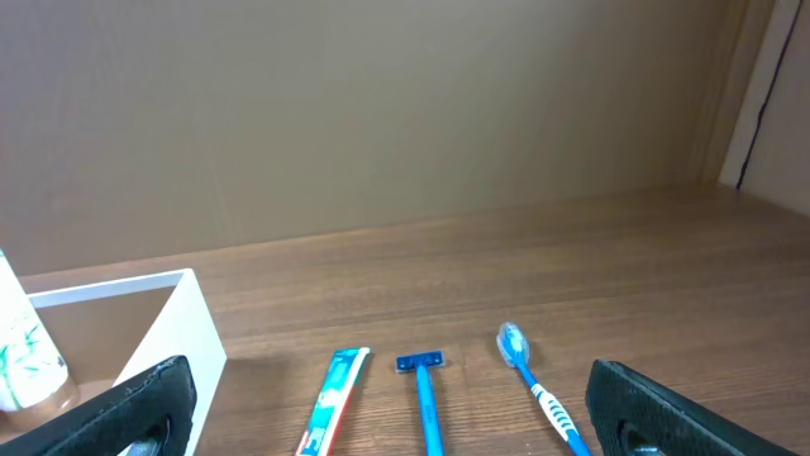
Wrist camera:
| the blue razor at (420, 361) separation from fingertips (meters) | 0.268 |
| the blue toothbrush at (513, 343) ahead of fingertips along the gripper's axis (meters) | 0.200 |
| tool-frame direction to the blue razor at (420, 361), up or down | down |
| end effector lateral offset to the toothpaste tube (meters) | 0.048 to the left |
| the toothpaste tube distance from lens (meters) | 0.359 |
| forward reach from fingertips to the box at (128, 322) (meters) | 0.220 |
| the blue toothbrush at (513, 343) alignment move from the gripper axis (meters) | 0.092 to the right / 0.160 down |
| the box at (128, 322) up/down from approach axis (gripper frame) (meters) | 0.156 down |
